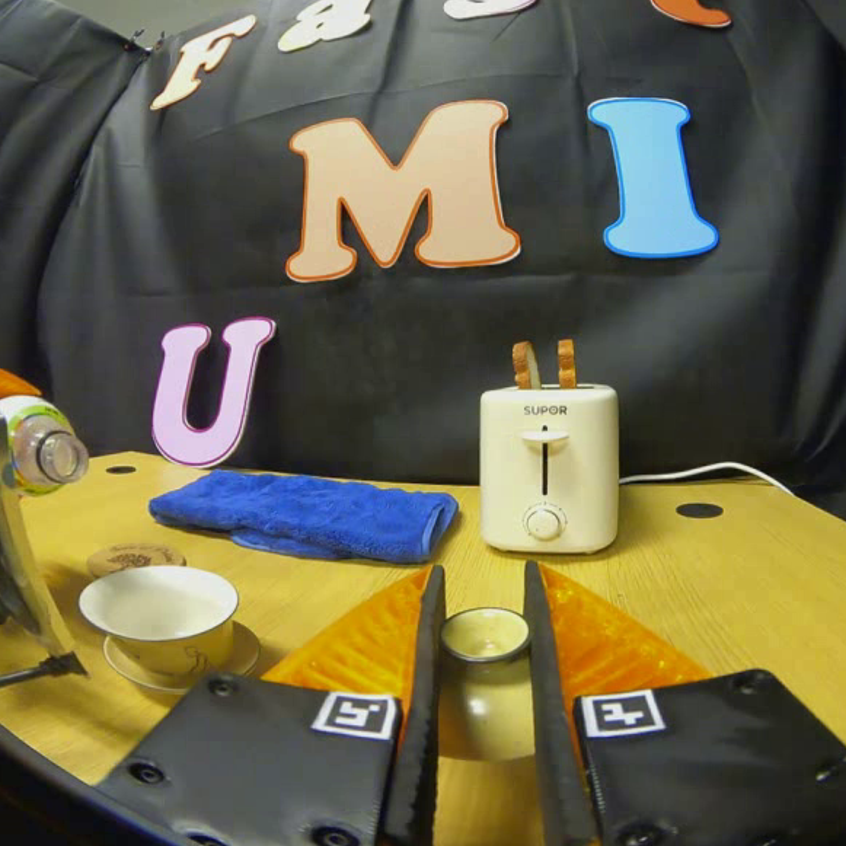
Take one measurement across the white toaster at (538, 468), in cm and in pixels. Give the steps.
True size ≈ 12.7 cm
Edges: (479, 468), (618, 468)
Size in the image = 618 - 479 = 139 px
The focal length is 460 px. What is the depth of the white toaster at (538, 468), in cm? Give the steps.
Depth = focal length * true size / size in the image = 460 * 12.7 / 139 = 42.0 cm
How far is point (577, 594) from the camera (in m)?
0.12
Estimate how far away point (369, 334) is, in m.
0.72
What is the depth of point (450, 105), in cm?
66.0
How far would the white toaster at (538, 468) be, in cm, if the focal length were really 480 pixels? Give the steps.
Depth = focal length * true size / size in the image = 480 * 12.7 / 139 = 43.9 cm
